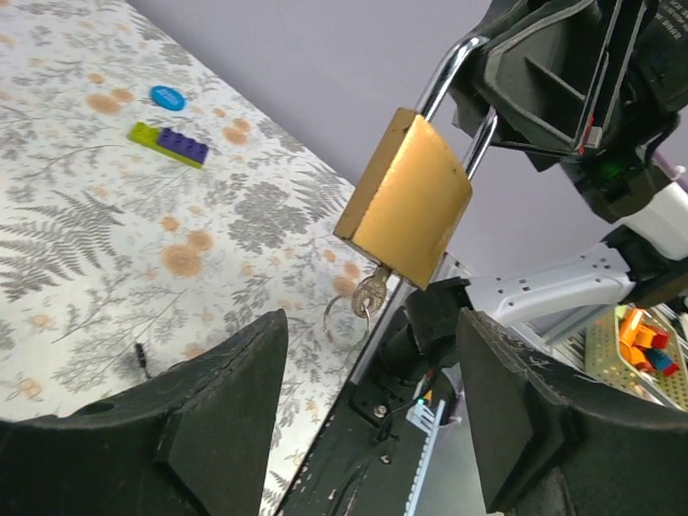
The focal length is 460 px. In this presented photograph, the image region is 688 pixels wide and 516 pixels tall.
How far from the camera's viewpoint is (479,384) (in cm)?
11.6

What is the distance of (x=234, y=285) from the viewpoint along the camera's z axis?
559 mm

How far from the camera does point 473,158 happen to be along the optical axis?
7.66 inches

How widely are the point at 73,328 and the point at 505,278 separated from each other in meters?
0.442

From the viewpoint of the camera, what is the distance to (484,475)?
111 mm

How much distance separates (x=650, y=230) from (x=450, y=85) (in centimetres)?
36.8

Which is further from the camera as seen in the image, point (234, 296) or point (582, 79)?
point (234, 296)

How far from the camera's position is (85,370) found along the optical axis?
418mm

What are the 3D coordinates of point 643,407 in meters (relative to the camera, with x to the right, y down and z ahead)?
(0.047, 0.024, 0.069)

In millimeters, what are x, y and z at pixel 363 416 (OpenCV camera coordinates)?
(24, 181, 526)

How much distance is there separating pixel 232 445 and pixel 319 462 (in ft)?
1.346

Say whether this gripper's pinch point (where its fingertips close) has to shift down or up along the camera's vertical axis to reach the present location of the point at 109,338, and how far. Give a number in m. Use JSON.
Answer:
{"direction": "down", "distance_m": 0.055}

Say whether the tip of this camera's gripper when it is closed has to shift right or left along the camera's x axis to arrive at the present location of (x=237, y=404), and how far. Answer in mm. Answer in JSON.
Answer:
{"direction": "left", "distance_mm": 32}

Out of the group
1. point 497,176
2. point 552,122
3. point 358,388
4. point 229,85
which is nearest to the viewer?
point 552,122

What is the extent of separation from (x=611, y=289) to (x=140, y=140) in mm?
613

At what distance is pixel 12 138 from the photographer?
53.4 cm

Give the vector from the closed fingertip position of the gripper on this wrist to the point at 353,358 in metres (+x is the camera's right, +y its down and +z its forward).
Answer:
(0.003, 0.106, 0.432)

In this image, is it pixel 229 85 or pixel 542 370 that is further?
pixel 229 85

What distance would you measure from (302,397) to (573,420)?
1.543 feet

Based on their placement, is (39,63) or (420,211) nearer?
(420,211)

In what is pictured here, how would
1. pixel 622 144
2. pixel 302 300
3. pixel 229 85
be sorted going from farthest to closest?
pixel 229 85
pixel 302 300
pixel 622 144

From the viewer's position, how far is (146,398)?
0.259 ft

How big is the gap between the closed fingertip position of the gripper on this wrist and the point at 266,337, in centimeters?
4.1

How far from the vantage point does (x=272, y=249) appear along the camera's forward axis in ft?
2.060

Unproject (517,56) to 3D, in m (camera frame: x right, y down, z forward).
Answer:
(0.068, -0.079, 0.177)

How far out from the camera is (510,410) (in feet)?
0.297

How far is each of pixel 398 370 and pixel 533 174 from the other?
39.2 centimetres
